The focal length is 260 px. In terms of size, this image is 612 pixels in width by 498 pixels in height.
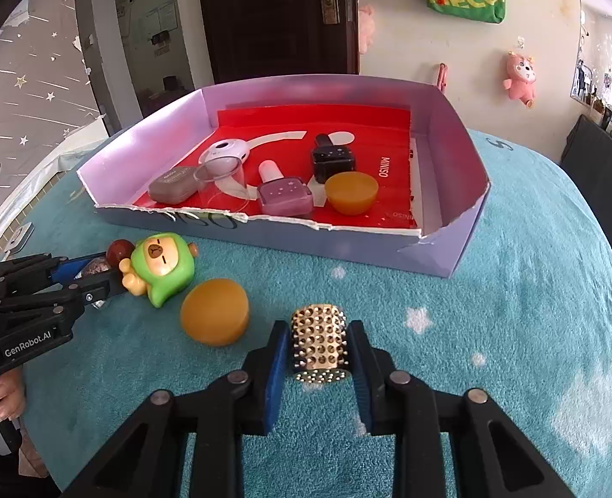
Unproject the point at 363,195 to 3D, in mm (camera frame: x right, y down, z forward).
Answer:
(37, -35, 164)

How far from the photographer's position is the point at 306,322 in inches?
4.33

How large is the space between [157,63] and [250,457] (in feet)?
16.122

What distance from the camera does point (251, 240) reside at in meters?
0.158

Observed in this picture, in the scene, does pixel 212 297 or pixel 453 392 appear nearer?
pixel 453 392

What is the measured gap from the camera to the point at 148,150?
247 mm

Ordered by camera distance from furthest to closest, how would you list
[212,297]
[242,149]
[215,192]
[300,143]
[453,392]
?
[300,143], [242,149], [215,192], [212,297], [453,392]

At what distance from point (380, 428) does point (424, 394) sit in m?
0.017

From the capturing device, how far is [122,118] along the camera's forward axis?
1.597 metres

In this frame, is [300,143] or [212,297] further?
[300,143]

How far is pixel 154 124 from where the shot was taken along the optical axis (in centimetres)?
24.4

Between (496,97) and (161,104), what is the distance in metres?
4.432

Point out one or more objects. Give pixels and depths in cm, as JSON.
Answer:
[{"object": "green bear toy", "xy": [163, 267], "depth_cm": 13.1}, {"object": "orange puck", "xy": [215, 312], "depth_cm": 11.9}, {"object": "gold studded cylinder", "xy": [319, 342], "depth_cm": 10.5}]

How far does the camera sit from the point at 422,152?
0.766 ft

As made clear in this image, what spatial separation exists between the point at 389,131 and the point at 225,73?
1.191m

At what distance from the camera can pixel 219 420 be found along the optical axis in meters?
0.056

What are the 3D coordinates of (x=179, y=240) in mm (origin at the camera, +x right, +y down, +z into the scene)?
(-75, -6, 144)

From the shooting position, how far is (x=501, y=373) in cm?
9.3
